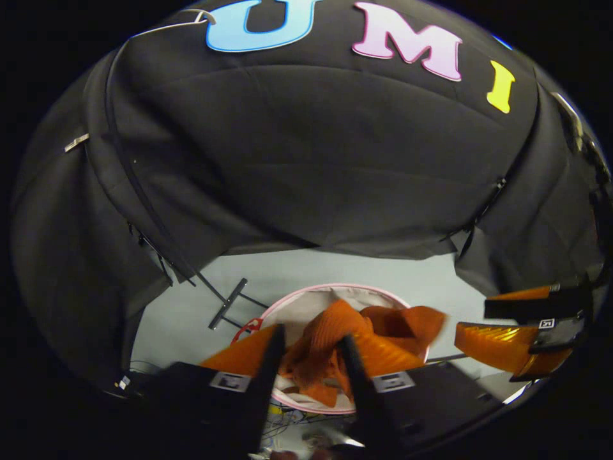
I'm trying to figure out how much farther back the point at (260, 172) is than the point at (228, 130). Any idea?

13.1 centimeters

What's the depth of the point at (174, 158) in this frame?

54.2 centimeters

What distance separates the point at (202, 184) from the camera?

64.8 centimeters

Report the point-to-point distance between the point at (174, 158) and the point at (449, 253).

146.3 centimeters

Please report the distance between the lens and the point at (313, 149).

54.6 centimeters

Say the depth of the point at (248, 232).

89.4 centimeters

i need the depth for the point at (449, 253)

101.0 centimeters

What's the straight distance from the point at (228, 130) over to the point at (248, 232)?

52.9 centimeters

